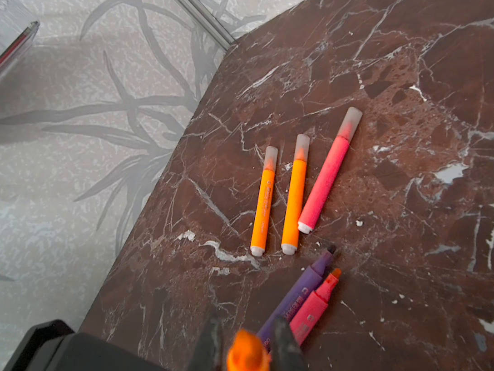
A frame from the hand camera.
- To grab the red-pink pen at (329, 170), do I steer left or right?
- right
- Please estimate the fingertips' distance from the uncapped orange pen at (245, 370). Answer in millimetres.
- 26mm
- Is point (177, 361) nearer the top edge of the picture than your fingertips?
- no
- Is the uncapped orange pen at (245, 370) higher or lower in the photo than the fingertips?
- lower
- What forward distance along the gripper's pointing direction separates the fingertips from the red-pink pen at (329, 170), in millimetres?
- 203mm
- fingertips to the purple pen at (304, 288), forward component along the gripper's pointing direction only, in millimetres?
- 120mm
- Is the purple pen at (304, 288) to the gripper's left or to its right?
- right
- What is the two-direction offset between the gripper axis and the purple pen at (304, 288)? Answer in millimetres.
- 55mm to the right, 122mm down
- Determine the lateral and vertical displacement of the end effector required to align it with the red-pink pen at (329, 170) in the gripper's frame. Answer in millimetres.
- 90mm to the right, 64mm down
